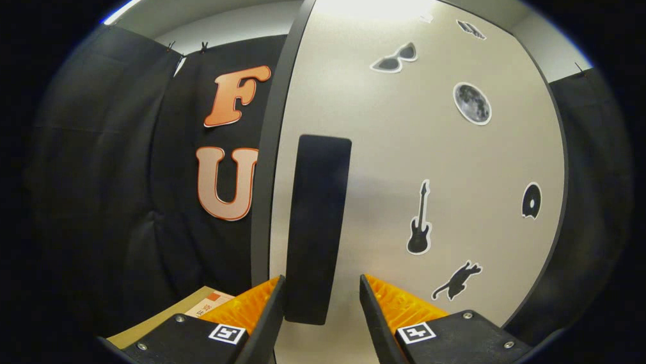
**Question:** How far are the cabinet door at (420, 163) and the spot at (251, 67) from each other?
(A) 0.380 meters (B) 0.824 meters (C) 0.176 meters (D) 0.081 meters
**Answer:** (B) 0.824 meters

**Question:** What's the straight distance from the cat at (457, 280) over to the moon at (472, 103)?
(A) 0.180 meters (B) 0.084 meters
**Answer:** (A) 0.180 meters

**Question:** As seen in the photo, which lies farther from the camera: the envelope at (206, 303) or the spot at (197, 131)?
(A) the envelope at (206, 303) (B) the spot at (197, 131)
**Answer:** (B) the spot at (197, 131)

**Question:** Depth estimate for the guitar at (419, 220), please.
(A) 0.141 meters (B) 1.319 meters (C) 0.626 meters (D) 0.297 meters
**Answer:** (A) 0.141 meters

**Question:** How far off is the spot at (382, 189) from whoever took this picture?
(A) 0.142 meters (B) 0.526 meters (C) 1.011 meters (D) 0.274 meters
**Answer:** (A) 0.142 meters

